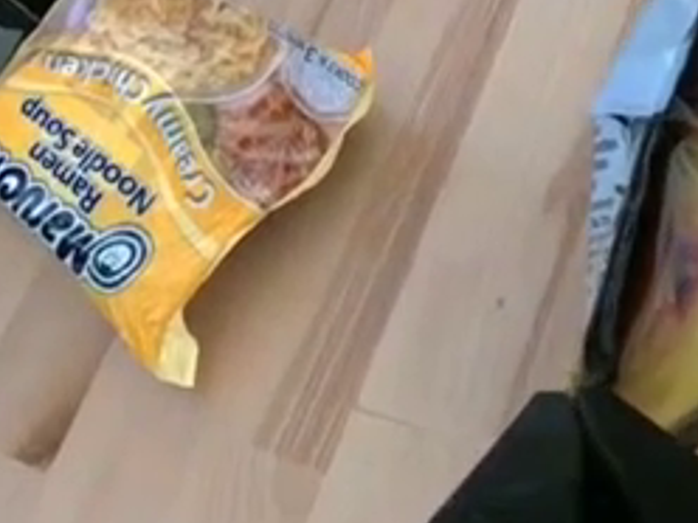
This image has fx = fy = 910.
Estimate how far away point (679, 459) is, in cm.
8.4
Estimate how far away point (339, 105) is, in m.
0.281
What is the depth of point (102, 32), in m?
0.307
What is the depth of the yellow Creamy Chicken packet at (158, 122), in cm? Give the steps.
Actual span ≈ 10.0 cm
Edges: (66, 266), (233, 6)
Span in the image = √((233 - 66)² + (266 - 6)²) = 309 px
Distance from the camera = focal length × actual span / span in the image = 910 × 10.0 / 309 = 29.4 cm
